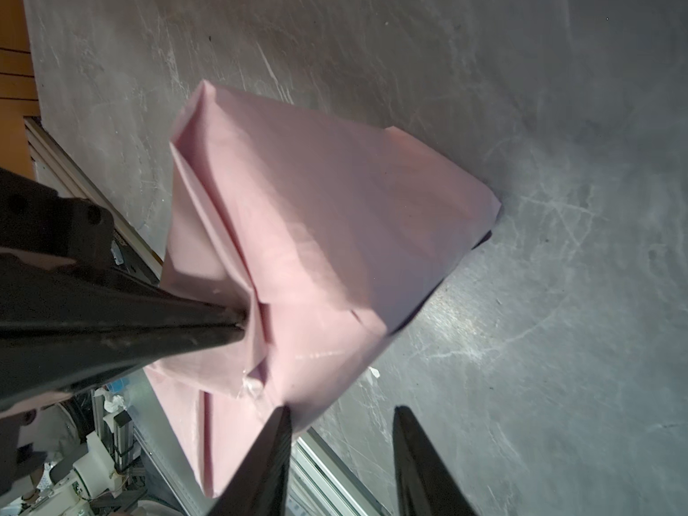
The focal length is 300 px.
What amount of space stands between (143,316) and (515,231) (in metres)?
0.170

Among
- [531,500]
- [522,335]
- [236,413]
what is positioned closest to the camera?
[236,413]

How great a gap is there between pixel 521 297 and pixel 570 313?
0.077ft

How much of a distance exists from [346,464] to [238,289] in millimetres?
291

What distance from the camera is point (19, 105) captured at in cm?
50.3

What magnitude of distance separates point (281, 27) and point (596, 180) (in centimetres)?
20.5

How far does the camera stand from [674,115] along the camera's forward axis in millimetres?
119

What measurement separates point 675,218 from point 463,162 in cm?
9.1

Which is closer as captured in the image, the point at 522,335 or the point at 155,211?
the point at 522,335

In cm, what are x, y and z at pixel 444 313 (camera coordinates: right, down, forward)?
(6.6, 3.4, 19.9)

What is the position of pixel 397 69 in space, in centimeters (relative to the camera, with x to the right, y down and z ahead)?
(3.1, -10.1, 16.9)

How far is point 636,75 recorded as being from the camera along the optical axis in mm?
121

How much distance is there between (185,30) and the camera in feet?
0.818

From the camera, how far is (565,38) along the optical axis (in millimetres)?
129

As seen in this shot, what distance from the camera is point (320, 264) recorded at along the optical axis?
0.066 m

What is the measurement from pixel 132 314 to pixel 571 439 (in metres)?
0.232

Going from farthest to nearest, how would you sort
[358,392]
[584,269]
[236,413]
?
[358,392]
[584,269]
[236,413]

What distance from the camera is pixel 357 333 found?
0.220ft

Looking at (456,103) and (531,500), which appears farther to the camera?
(531,500)

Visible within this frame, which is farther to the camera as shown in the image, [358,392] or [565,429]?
[358,392]

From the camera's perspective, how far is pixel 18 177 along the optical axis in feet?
0.348

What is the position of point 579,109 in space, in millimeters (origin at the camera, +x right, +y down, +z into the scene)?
(106, -63, 134)

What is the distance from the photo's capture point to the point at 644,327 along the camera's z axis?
145 millimetres
